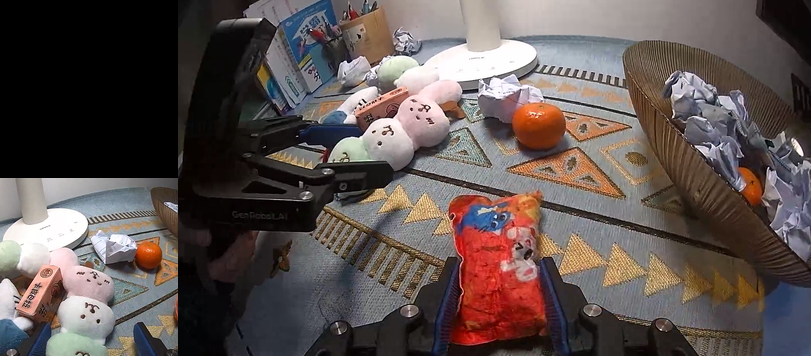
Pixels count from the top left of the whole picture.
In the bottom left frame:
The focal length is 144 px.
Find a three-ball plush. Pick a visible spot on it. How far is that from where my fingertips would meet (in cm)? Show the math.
Where the fingertips would meet: pixel (90, 323), depth ≈ 13.1 cm
Three-ball plush: pixel (83, 331), depth ≈ 11.1 cm
Ahead = object depth - fingertip depth = 11.1 - 13.1 = -2.0 cm
Right of the fingertips ≈ -0.6 cm
Down from the fingertips ≈ 0.2 cm
Distance = √(ahead² + right² + down²) = √((-2.0)² + (-0.6)² + 0.2²) = 2.1 cm
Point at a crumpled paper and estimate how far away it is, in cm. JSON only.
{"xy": [116, 246], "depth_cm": 16.6}
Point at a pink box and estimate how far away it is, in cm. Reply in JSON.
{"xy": [40, 297], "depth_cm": 11.6}
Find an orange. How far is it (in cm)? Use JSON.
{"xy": [148, 251], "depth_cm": 17.4}
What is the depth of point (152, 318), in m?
0.150
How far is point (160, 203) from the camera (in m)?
0.193
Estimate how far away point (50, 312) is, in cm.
13.7
